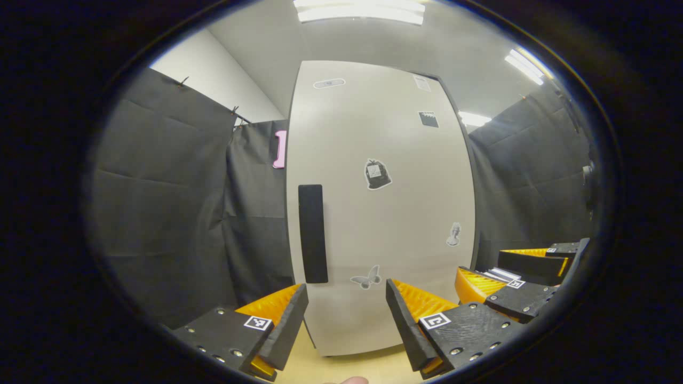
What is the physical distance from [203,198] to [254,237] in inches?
15.94

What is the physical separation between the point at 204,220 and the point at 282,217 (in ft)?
1.561

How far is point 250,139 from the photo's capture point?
1.040 metres

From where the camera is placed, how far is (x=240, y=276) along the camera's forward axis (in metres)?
0.807

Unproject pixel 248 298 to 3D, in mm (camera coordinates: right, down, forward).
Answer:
(-589, 754, 783)

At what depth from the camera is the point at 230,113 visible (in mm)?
988

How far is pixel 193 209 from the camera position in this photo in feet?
2.202

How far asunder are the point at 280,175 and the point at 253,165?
0.673 ft

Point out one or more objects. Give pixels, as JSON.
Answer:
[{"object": "tall pale grey cabinet door", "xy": [384, 213]}, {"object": "long black handle", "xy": [312, 233]}]

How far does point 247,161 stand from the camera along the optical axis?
3.252 feet

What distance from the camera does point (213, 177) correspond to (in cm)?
83.2

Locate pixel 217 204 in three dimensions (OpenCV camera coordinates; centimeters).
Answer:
(-74.7, 6.4, 84.4)

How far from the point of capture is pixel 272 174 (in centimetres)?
100.3

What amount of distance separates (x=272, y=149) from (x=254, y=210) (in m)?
0.471

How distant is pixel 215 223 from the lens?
79.8cm
